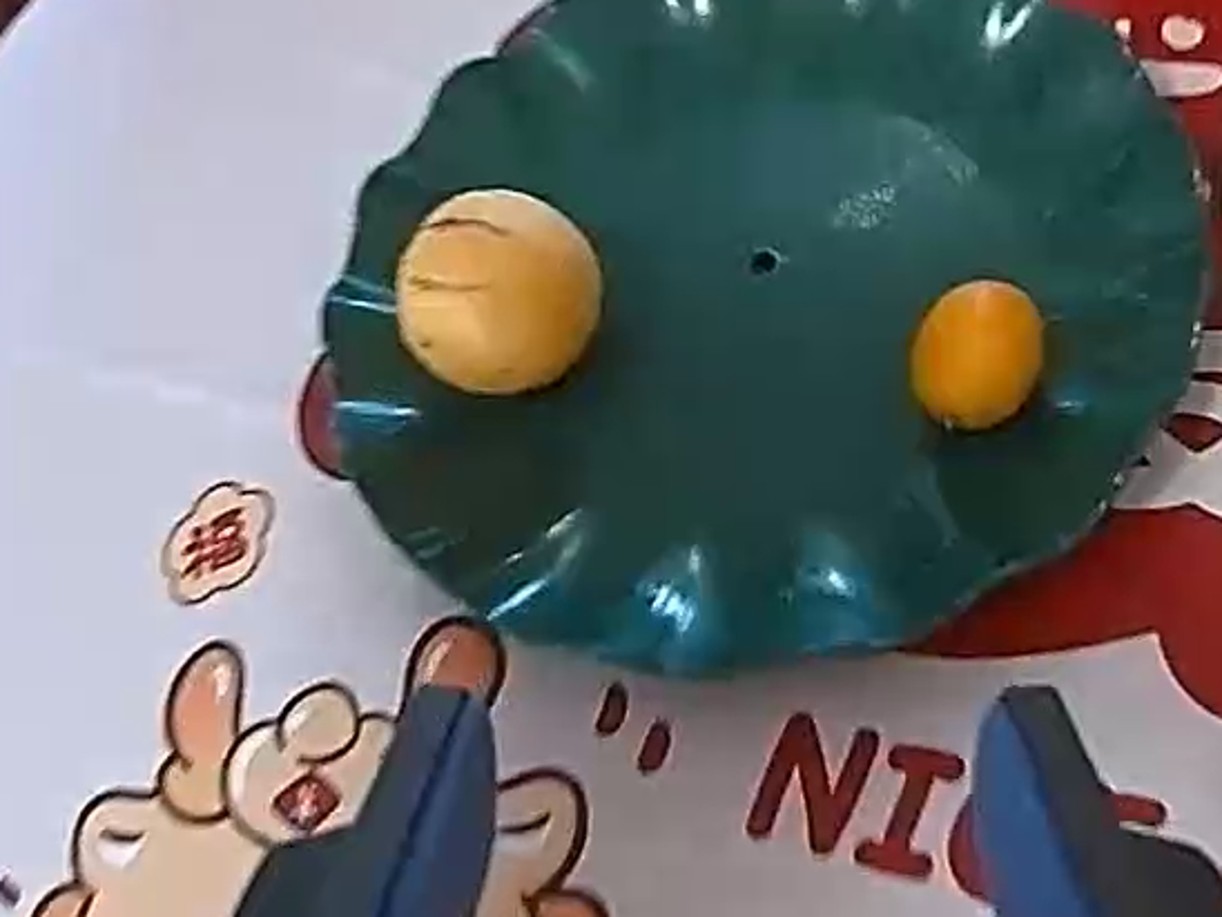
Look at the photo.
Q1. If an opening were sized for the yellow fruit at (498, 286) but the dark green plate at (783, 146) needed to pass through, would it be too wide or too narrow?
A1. too narrow

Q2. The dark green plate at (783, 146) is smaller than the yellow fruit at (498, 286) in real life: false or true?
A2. false

